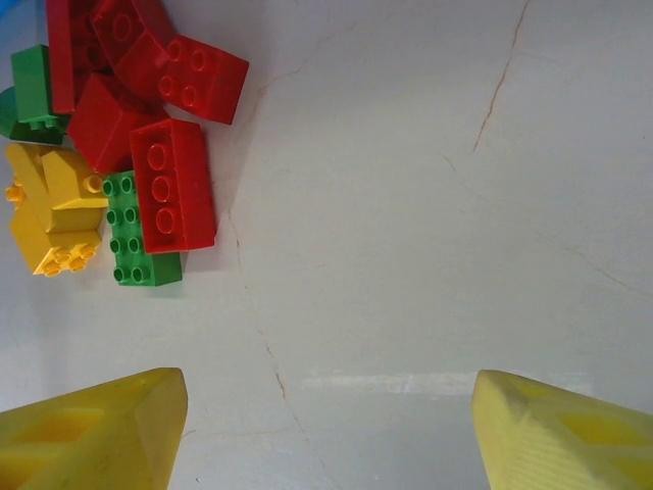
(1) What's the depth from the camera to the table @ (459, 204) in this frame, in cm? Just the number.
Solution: 15.5
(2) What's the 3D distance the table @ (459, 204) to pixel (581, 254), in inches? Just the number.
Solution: 1.8
